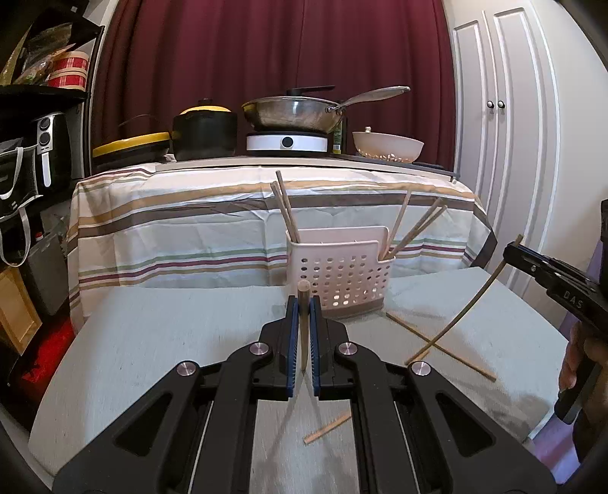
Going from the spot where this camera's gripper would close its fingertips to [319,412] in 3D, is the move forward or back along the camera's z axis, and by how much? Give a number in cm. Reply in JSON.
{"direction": "forward", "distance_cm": 10.2}

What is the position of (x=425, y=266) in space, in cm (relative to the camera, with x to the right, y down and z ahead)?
(37.0, 6.5, 65.0)

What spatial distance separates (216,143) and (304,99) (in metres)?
0.292

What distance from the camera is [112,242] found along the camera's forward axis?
1.630 feet

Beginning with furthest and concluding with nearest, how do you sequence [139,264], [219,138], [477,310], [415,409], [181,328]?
[219,138] → [139,264] → [477,310] → [181,328] → [415,409]

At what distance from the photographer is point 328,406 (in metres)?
0.241

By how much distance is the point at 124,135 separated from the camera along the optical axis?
2.480 feet

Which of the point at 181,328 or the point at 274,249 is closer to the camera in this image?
the point at 181,328

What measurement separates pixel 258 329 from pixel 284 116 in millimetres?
525

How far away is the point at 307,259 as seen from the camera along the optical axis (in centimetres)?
34.6

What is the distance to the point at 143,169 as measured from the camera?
1.706ft

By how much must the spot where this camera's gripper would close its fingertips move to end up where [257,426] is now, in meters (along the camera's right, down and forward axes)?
(-0.054, 0.175, 0.078)

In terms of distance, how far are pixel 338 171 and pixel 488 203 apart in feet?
2.686

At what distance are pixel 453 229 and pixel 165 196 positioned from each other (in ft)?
2.580

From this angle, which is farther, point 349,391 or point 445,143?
point 445,143

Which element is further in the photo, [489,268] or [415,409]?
[489,268]

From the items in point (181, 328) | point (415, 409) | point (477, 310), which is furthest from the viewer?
point (477, 310)

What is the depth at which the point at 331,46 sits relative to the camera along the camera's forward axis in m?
0.791

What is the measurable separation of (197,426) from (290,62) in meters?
1.160

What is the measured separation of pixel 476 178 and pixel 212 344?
48.98 inches

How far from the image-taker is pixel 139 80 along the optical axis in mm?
668

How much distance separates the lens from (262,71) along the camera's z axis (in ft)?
2.712

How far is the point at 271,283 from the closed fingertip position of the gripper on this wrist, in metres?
0.470

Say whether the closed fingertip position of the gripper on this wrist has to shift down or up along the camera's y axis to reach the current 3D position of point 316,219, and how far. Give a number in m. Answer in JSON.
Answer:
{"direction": "up", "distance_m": 0.097}

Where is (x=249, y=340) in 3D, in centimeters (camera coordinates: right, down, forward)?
(-8.7, 14.9, 34.0)

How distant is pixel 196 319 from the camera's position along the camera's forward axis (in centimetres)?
37.2

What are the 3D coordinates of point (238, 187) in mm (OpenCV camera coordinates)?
(-148, -131, 501)
